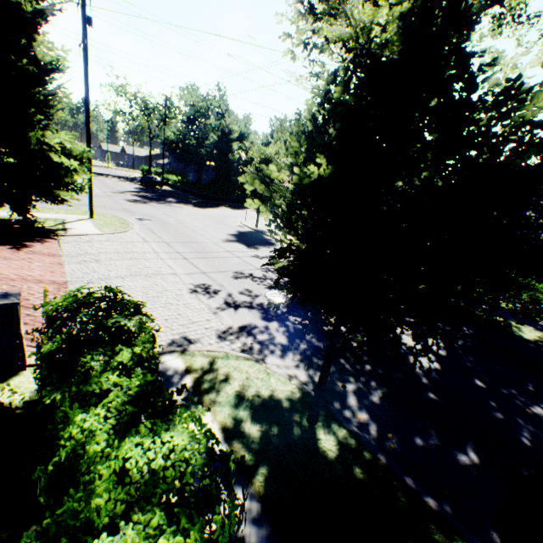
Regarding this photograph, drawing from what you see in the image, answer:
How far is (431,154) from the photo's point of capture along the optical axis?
3514mm

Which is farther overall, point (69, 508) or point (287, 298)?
point (287, 298)

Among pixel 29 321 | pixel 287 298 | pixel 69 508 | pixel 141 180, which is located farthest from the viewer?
pixel 141 180

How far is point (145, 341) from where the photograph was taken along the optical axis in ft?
11.1

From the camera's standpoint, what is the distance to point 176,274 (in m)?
10.2

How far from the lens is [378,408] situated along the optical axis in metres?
5.46

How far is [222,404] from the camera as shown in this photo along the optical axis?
4762 mm

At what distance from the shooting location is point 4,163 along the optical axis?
10945mm

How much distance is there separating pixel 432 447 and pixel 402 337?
410cm

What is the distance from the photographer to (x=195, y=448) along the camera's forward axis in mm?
2400

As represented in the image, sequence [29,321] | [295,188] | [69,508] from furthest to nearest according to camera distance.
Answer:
[295,188] → [29,321] → [69,508]

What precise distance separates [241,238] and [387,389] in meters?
13.6

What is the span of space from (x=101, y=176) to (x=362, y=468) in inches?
2107

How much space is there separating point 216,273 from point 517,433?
31.6ft

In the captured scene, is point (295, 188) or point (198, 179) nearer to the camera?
point (198, 179)

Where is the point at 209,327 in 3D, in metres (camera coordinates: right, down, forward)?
(-1.62, 1.47, 7.16)

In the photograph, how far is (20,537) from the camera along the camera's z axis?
2650mm

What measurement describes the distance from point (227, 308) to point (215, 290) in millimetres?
1321

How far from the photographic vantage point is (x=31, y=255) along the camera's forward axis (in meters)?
9.32

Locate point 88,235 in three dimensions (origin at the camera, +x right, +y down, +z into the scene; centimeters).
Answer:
(-867, -171, 1288)

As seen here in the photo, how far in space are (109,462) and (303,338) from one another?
19.0 ft

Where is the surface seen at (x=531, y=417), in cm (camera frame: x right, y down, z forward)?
(569, 320, 594)

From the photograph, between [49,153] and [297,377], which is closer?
[297,377]
